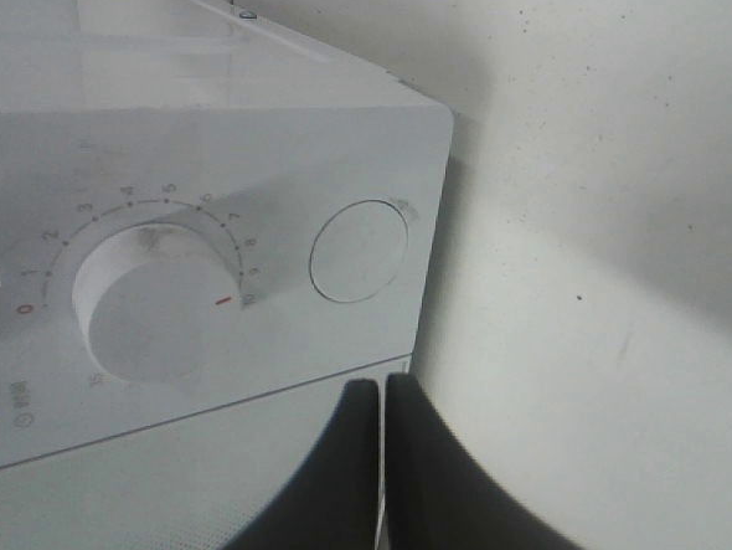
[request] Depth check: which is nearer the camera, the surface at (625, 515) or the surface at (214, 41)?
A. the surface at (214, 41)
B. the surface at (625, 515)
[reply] B
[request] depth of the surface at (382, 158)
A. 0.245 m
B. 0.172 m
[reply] B
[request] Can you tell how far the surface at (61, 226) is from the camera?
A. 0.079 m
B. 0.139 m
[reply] B
